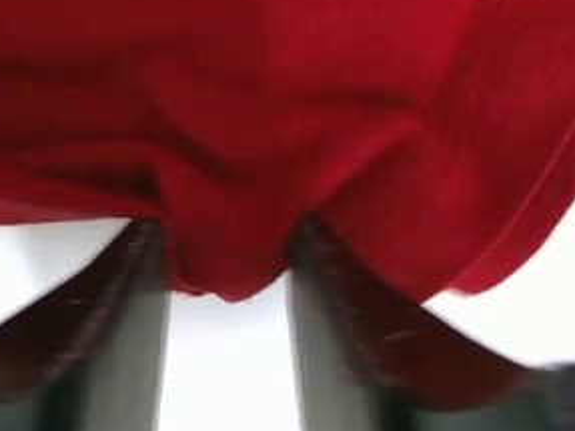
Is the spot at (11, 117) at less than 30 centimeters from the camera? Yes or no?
yes
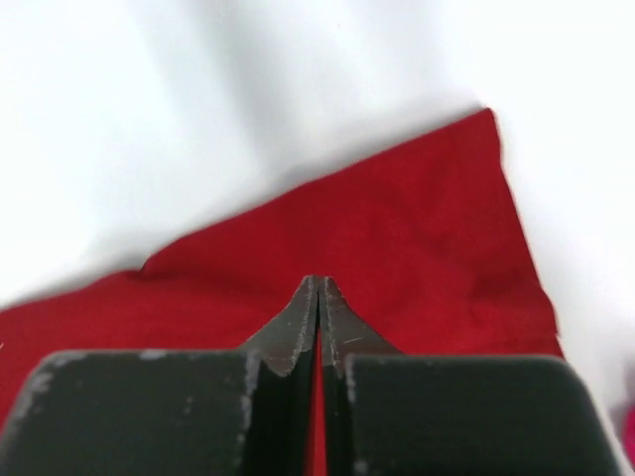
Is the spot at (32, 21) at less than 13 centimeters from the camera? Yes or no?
no
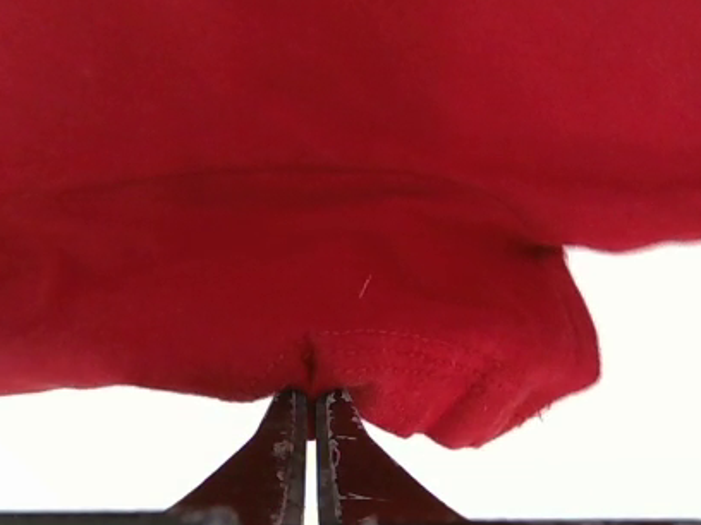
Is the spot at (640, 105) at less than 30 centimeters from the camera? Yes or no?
yes
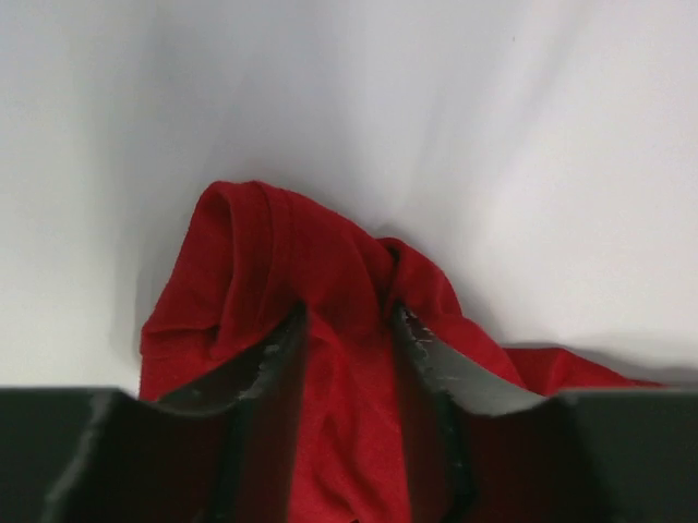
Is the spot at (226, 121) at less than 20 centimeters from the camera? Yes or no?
yes
